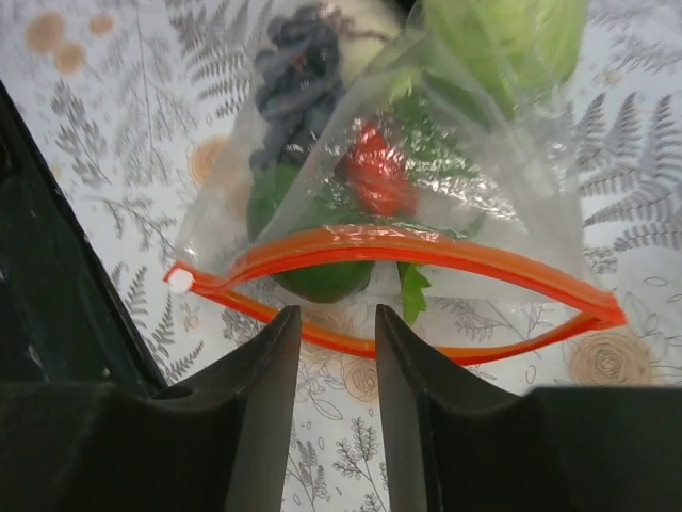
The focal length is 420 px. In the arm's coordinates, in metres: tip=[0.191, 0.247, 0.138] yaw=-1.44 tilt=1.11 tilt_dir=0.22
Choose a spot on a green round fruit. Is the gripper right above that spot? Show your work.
Green round fruit: at (321, 283)
Spot straight below the gripper: (373, 333)
Error right in the image ≈ -0.022 m
Error up in the image ≈ 0.024 m
Image right, in the arm's axes = (cos(yaw), sin(yaw)) = (cos(-1.44), sin(-1.44)) = (0.130, -0.991)
Image up, in the arm's axes = (-sin(yaw), cos(yaw)) = (0.991, 0.130)
Move = error right × image right + error up × image up = -0.022 × (0.130, -0.991) + 0.024 × (0.991, 0.130) = (0.021, 0.025) m
Goal = tip + move = (0.191, 0.247) + (0.021, 0.025) = (0.212, 0.272) m
Distance to move = √(0.021² + 0.025²) = 0.033 m
Lined up (within 0.02 m)? 0.033 ≥ 0.02, so no
